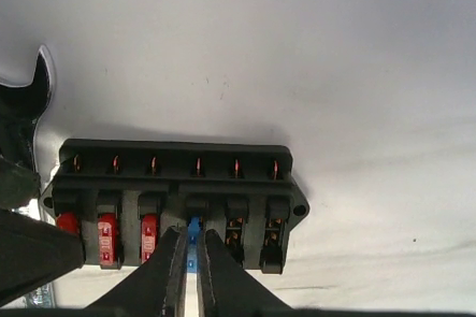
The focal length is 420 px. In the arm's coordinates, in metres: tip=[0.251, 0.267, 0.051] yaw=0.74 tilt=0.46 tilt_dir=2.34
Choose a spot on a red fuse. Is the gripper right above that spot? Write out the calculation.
Red fuse: at (109, 232)
Where the gripper would land: (185, 219)
Offset right in the picture ≈ -0.028 m
Offset up in the picture ≈ -0.002 m
Picture right, in the arm's axes = (cos(yaw), sin(yaw)) = (cos(0.74), sin(0.74)) = (0.738, 0.674)
Picture up, in the arm's axes = (-sin(yaw), cos(yaw)) = (-0.674, 0.738)
Move = offset right × picture right + offset up × picture up = -0.028 × (0.738, 0.674) + (-0.002) × (-0.674, 0.738) = (-0.019, -0.020) m
Goal = tip + move = (0.251, 0.267) + (-0.019, -0.020) = (0.232, 0.247) m
Length of the move = √((-0.019)² + (-0.020)²) = 0.028 m
Lined up (within 0.02 m)? 0.028 ≥ 0.02, so no
